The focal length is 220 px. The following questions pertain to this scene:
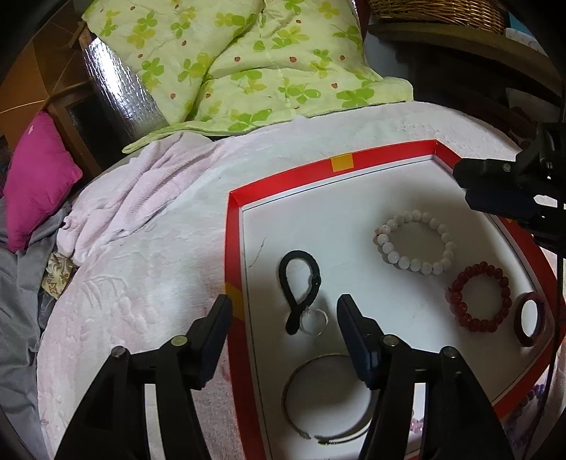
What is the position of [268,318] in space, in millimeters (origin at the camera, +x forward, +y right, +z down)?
(154, -11, 56)

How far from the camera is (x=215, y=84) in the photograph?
50.7 centimetres

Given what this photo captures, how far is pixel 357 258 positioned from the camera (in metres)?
0.16

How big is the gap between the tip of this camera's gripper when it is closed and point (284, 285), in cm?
3.3

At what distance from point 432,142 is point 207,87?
633mm

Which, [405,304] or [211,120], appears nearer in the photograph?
[405,304]

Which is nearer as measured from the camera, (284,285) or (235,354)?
(235,354)

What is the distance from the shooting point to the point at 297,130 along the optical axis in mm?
366

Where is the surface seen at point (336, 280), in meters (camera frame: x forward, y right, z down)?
(0.158, 0.040, 0.028)

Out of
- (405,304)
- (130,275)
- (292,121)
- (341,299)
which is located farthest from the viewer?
(292,121)

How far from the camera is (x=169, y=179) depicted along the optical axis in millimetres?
341

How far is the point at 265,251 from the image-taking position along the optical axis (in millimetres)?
193

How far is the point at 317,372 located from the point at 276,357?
0.03 metres

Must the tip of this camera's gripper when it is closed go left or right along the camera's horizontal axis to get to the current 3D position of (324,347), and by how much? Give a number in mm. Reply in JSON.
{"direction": "right", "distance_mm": 28}

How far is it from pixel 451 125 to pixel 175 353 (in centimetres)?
51.7

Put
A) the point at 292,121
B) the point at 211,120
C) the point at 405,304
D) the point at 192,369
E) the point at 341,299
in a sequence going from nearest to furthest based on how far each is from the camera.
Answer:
1. the point at 192,369
2. the point at 341,299
3. the point at 405,304
4. the point at 292,121
5. the point at 211,120

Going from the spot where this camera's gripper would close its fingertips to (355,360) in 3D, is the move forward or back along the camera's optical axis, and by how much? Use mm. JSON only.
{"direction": "back", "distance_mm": 51}

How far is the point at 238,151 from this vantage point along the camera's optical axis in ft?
1.24

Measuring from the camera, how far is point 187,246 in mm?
237

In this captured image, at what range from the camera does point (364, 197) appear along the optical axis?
0.20 metres

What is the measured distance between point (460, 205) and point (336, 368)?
19.4 centimetres

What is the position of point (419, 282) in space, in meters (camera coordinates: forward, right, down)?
(0.137, 0.101, 0.029)

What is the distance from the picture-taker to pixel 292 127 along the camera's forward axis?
0.38m

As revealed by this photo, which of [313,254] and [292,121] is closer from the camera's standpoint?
[313,254]

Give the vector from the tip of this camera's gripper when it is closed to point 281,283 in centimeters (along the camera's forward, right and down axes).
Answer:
(3.5, -0.1, -0.3)

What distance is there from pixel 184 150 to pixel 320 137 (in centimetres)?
25.8

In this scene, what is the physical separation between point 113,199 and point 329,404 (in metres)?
0.45
